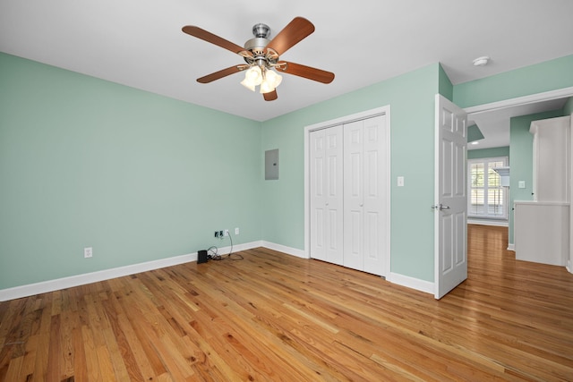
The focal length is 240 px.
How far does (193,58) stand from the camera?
2449 mm

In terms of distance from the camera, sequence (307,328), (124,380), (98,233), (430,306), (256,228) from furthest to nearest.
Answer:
(256,228)
(98,233)
(430,306)
(307,328)
(124,380)

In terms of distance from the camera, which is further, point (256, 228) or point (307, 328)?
point (256, 228)

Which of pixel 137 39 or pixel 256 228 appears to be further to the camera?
pixel 256 228

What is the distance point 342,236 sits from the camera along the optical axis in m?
3.48

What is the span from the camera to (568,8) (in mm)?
1771

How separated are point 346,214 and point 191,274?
230 cm

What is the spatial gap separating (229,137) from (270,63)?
95.2 inches

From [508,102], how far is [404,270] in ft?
7.25

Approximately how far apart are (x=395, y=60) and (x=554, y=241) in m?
3.83

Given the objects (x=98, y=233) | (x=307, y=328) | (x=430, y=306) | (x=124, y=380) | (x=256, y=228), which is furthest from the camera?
(x=256, y=228)

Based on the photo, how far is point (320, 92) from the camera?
332 centimetres

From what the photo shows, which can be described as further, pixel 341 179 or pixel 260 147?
pixel 260 147

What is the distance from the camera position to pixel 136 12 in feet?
6.00

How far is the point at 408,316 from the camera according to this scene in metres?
2.11

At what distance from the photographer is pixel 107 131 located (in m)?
2.98

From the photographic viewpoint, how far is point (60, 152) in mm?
2678

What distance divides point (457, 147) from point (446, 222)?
909 millimetres

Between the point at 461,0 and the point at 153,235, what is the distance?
4.09m

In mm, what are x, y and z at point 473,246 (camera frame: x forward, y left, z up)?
(4754, -3763, -1119)

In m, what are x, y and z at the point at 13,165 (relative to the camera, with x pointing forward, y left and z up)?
(2.43, 2.81, 0.27)

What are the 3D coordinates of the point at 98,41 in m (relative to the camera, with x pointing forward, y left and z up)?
(2.19, 1.75, 1.39)

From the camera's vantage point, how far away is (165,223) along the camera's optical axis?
347cm
